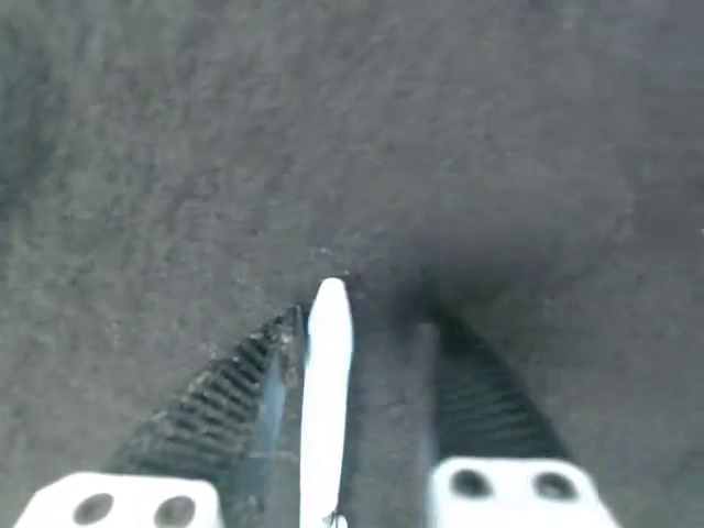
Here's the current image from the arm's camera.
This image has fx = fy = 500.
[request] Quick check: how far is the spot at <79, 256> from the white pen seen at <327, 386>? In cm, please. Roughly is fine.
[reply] Approximately 7cm.
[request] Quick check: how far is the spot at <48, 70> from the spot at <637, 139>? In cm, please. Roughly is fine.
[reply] Approximately 13cm.
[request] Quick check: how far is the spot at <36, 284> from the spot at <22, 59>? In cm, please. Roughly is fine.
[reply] Approximately 6cm.
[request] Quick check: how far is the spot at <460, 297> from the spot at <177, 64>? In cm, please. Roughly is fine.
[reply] Approximately 8cm.
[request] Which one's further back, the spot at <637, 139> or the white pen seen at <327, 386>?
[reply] The white pen seen at <327, 386>, by depth.
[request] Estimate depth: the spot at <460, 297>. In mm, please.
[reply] Depth: 126mm.
